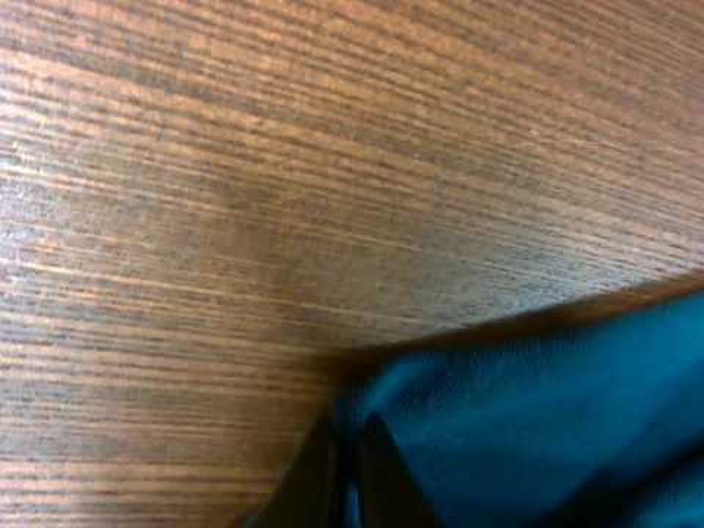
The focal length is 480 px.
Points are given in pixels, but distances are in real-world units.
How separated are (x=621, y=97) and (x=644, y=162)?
18mm

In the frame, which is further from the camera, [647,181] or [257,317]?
[647,181]

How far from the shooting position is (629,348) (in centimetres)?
12.4

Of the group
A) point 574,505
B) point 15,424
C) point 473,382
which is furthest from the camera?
point 574,505

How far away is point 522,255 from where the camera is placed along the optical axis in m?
0.11

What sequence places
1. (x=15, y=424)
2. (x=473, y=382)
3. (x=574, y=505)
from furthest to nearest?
(x=574, y=505), (x=473, y=382), (x=15, y=424)

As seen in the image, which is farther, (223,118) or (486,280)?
(486,280)

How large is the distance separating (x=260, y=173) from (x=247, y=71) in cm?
1.9

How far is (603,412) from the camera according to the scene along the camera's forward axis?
126 mm

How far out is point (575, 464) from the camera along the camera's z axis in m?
0.13

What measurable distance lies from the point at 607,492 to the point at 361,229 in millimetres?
105

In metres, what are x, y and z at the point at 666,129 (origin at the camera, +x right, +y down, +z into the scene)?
(0.082, -0.035, 0.123)

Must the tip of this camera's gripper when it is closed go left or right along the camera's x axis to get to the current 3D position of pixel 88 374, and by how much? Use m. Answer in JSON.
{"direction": "left", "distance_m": 0.047}

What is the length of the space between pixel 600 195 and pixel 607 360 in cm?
4.2

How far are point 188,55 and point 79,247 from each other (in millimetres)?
40

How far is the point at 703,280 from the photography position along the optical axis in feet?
0.43

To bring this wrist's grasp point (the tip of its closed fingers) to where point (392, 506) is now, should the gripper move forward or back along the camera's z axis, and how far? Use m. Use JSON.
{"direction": "back", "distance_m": 0.036}

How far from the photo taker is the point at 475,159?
0.349 ft

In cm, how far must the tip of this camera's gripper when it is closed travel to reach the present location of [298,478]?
3.0

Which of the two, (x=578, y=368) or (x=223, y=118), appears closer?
(x=223, y=118)

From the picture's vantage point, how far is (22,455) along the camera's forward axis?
0.276 feet

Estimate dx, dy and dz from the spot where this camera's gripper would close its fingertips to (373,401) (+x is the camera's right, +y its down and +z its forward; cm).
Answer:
(0.5, -0.5, 0.6)

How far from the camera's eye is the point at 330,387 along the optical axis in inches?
3.97

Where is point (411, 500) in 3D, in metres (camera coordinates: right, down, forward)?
(0.008, 0.030, 0.060)

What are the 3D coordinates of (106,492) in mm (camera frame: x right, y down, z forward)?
(-46, 43, 89)

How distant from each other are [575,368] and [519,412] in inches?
0.72

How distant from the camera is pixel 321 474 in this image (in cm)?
6.7
